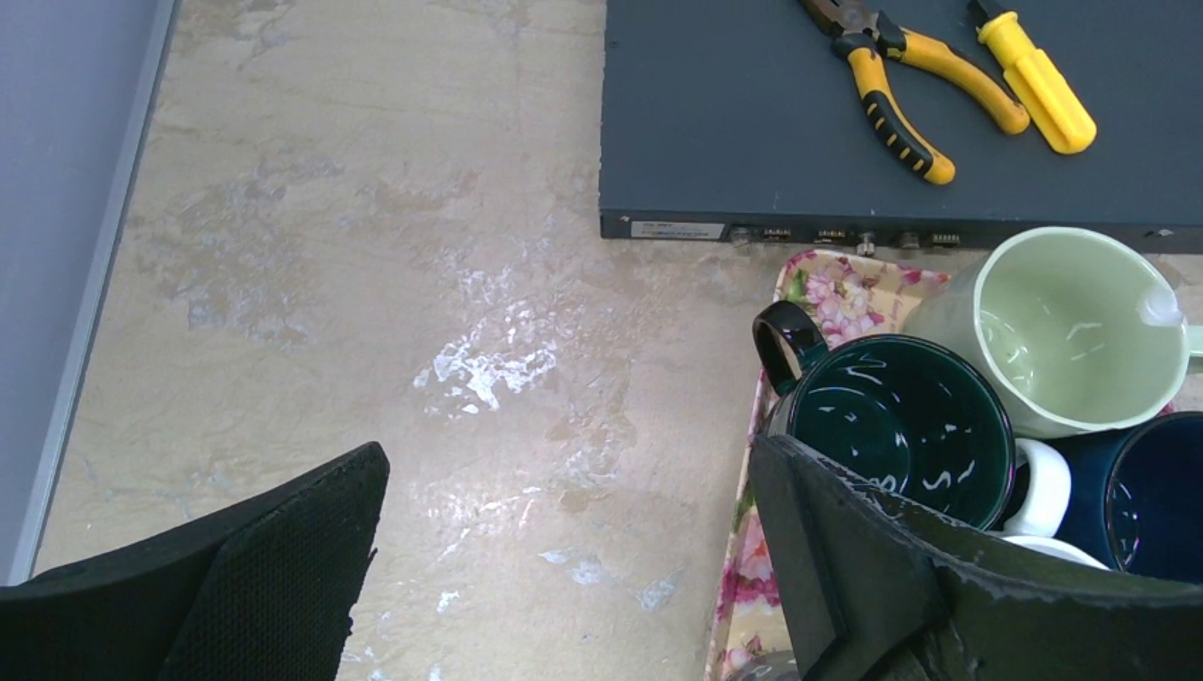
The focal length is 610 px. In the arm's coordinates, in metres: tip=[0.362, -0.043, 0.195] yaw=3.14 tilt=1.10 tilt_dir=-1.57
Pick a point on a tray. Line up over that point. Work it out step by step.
Tray: pixel (858, 294)
Going straight down, the gripper lands at: (597, 486)
Error right in the image ≈ 0.146 m
Error up in the image ≈ 0.105 m
Image right, in the arm's axes = (cos(yaw), sin(yaw)) = (cos(3.14), sin(3.14)) = (-1.000, 0.002)
Image up, in the arm's axes = (-sin(yaw), cos(yaw)) = (-0.002, -1.000)
Move = error right × image right + error up × image up = 0.146 × (-1.000, 0.002) + 0.105 × (-0.002, -1.000) = (-0.146, -0.105) m
Target = tip + move = (0.362, -0.043) + (-0.146, -0.105) = (0.216, -0.148) m
Distance to move = √((-0.146)² + (-0.105)²) = 0.180 m
Already lined up (within 0.02 m)? 0.180 ≥ 0.02, so no
